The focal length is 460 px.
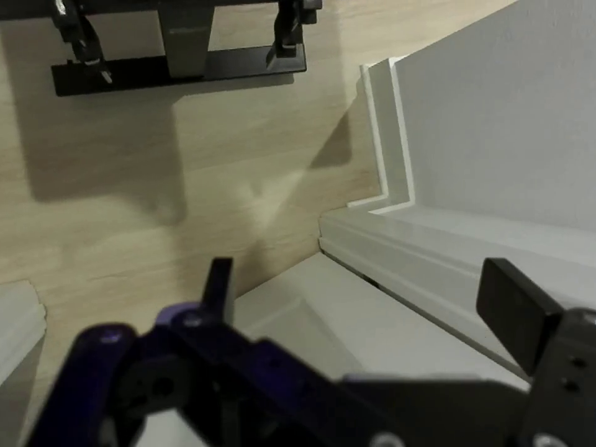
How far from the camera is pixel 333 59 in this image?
1302 millimetres

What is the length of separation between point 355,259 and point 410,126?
0.369 metres

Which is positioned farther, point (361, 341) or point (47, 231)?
point (47, 231)

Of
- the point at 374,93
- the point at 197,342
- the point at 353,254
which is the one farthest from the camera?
the point at 374,93

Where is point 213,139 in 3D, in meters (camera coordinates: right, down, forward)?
(-0.232, -0.232, 1.242)

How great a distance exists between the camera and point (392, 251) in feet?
2.972

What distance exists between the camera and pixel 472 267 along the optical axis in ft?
2.222

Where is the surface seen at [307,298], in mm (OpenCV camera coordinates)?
(20, 176, 1064)

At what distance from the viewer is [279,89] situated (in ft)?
4.175

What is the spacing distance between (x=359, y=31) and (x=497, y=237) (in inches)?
31.22

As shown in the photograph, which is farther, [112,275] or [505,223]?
[112,275]

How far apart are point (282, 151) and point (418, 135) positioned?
37.4 cm

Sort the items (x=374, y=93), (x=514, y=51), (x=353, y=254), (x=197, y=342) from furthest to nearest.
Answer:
(x=374, y=93)
(x=353, y=254)
(x=514, y=51)
(x=197, y=342)

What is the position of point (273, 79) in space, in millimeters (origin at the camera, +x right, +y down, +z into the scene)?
(-69, -401, 1264)

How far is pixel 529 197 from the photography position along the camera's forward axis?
81.2cm

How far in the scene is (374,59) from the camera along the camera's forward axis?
4.381 ft

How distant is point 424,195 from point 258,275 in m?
0.503

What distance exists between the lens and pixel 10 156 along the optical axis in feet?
3.714

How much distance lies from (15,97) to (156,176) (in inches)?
15.59

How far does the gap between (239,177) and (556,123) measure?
783 millimetres

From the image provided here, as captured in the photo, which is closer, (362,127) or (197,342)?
(197,342)

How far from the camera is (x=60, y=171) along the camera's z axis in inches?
45.69

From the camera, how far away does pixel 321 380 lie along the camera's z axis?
8.7 cm
